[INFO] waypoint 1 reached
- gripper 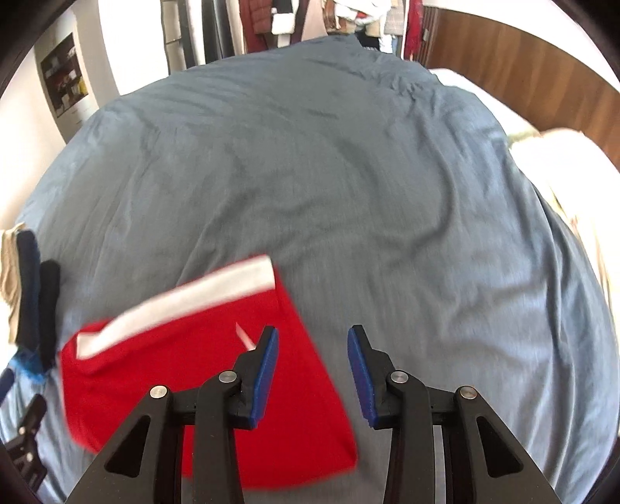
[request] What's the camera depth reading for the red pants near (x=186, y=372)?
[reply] 0.166 meters.
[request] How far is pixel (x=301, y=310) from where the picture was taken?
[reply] 0.205 meters.
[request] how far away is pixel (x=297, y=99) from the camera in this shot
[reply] 0.425 meters.
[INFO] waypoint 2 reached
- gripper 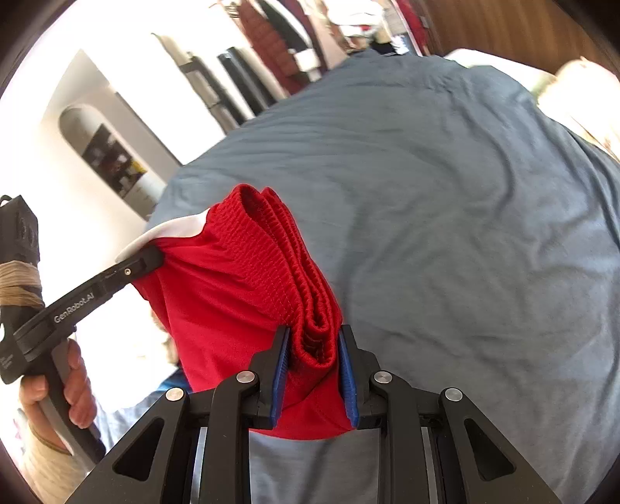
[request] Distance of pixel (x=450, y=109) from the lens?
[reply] 0.399 meters.
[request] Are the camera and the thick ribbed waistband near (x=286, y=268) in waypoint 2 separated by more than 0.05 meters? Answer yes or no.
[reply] Yes.
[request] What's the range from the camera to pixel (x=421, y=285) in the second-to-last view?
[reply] 0.221 meters.
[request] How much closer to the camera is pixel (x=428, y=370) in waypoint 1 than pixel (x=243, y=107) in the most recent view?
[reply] 1.188 meters.
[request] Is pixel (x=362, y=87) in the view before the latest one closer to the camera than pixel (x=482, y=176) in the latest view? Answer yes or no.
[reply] No.
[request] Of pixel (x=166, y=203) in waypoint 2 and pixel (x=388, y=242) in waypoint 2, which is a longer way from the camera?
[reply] Pixel (x=166, y=203) in waypoint 2.
